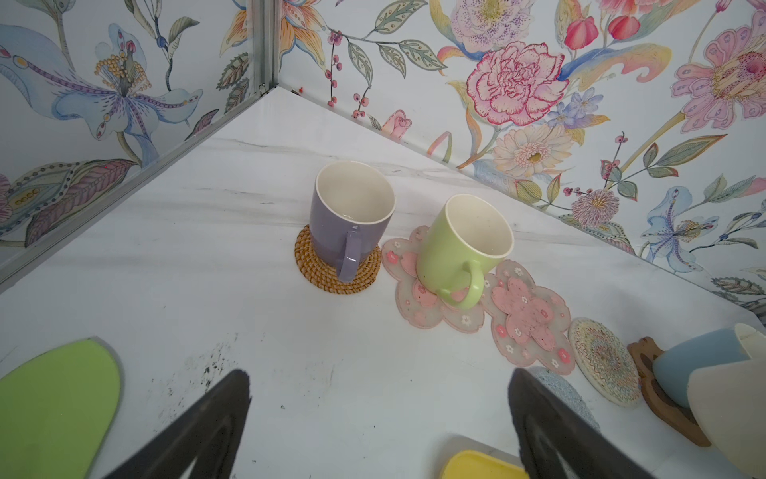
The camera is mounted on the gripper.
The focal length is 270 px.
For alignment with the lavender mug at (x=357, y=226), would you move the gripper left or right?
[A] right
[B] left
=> [B] left
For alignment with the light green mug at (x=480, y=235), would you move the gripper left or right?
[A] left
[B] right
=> [B] right
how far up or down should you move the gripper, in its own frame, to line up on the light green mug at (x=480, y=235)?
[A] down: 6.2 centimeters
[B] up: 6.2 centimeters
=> [A] down: 6.2 centimeters
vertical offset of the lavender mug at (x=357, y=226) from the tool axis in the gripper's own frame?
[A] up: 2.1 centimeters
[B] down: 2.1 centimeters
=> [B] down: 2.1 centimeters
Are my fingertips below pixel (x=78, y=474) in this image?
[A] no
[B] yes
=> [A] no
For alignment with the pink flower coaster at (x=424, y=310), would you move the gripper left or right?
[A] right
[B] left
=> [A] right
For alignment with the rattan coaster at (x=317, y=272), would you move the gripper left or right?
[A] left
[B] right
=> [A] left
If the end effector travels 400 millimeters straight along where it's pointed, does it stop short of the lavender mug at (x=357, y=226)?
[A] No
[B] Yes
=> [A] No
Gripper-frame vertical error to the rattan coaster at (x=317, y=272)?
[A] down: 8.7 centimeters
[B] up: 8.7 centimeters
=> [A] down: 8.7 centimeters
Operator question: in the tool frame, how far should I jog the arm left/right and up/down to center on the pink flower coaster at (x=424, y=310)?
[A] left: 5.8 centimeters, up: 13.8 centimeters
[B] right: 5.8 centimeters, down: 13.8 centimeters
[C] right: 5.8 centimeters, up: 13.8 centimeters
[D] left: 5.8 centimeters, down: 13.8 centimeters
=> [B] right: 5.8 centimeters, down: 13.8 centimeters
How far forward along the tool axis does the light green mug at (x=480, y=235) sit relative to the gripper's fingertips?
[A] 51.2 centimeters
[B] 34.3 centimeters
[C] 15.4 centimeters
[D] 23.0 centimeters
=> [D] 23.0 centimeters
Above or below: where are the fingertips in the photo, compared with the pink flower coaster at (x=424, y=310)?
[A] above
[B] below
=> [B] below
